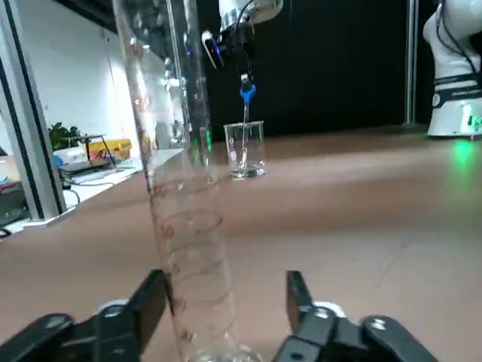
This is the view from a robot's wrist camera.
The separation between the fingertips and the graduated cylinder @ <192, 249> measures 0.039 meters.
